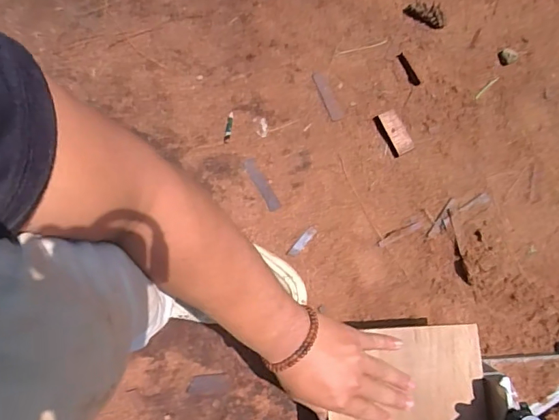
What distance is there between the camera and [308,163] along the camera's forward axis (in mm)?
651

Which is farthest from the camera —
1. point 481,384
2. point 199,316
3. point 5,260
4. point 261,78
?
point 261,78

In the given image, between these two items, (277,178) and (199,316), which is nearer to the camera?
(199,316)

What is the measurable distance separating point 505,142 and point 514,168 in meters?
0.040

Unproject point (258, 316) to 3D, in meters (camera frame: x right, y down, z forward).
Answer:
(-0.018, 0.089, 0.384)

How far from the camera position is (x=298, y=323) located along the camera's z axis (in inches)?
16.67

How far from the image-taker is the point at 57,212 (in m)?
0.216

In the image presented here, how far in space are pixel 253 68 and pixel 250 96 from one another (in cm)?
4.7

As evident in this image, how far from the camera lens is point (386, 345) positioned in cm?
49.9

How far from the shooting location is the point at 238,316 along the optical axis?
37.4cm

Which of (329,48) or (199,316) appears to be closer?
(199,316)

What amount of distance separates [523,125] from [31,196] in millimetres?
673

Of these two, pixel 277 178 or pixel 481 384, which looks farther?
pixel 277 178

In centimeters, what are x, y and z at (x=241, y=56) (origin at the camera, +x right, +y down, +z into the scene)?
(-5.8, -23.3, 69.3)

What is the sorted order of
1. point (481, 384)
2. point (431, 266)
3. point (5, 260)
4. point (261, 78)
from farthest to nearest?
point (261, 78)
point (431, 266)
point (481, 384)
point (5, 260)

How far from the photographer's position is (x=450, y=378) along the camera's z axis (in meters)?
0.506

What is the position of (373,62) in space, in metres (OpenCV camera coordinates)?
(0.142, -0.221, 0.683)

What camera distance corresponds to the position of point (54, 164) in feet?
0.677

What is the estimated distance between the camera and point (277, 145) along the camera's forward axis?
2.146 ft

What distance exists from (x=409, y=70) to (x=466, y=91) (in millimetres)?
91

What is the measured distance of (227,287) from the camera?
34.3 centimetres

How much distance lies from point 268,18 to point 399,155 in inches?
11.49

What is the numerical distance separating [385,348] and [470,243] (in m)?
0.210
